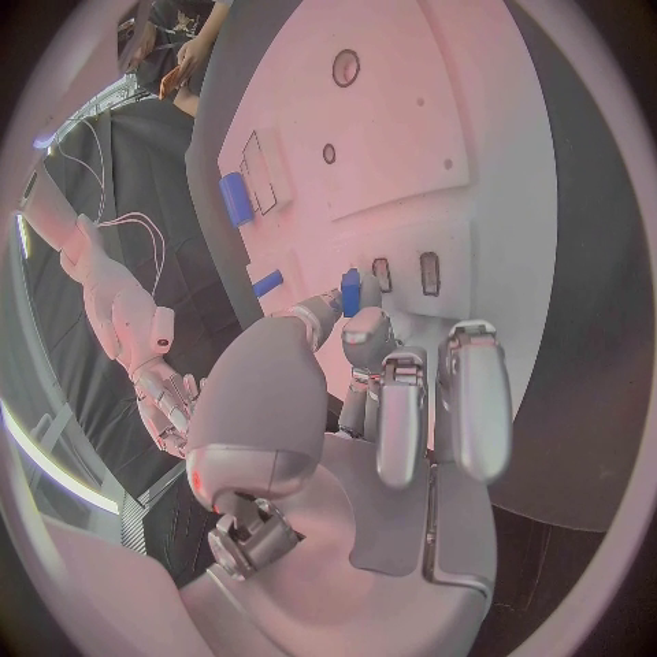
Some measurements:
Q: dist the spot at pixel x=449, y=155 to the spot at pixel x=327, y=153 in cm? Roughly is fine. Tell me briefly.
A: Around 8 cm, point to point.
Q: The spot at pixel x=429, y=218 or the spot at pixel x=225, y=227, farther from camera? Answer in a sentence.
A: The spot at pixel x=225, y=227 sits farther back.
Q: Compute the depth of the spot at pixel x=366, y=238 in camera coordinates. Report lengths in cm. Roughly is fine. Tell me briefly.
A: Close to 13 cm.
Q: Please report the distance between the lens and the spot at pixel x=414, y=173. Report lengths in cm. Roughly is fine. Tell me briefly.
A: Roughly 8 cm.
